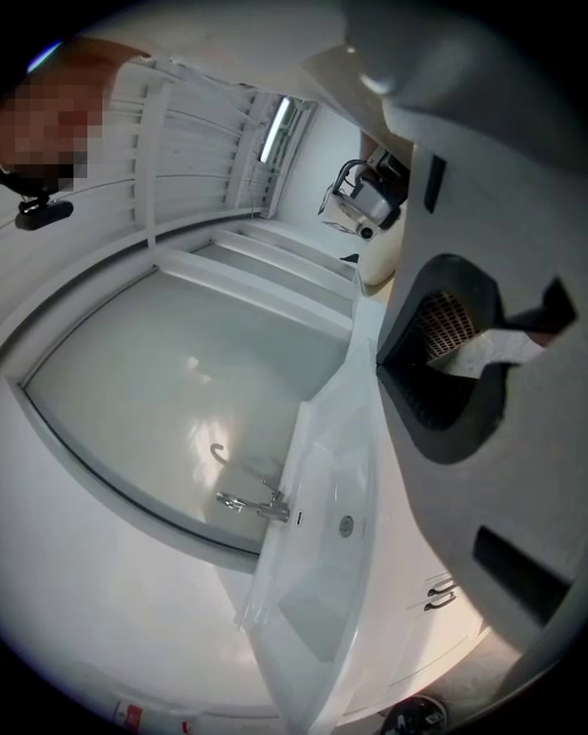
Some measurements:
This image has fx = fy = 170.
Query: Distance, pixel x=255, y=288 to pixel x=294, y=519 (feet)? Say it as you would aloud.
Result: Five feet
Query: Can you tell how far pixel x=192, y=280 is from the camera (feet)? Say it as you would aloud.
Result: Five feet
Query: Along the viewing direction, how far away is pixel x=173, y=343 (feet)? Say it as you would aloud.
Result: Three feet
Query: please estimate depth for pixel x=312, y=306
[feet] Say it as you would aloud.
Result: Five feet
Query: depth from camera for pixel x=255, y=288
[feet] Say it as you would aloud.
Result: Five feet
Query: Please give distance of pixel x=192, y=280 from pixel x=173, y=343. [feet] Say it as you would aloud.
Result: Three feet
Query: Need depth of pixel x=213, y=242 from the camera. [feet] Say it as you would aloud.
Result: Seven feet
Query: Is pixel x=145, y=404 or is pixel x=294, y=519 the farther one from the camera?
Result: Pixel x=145, y=404
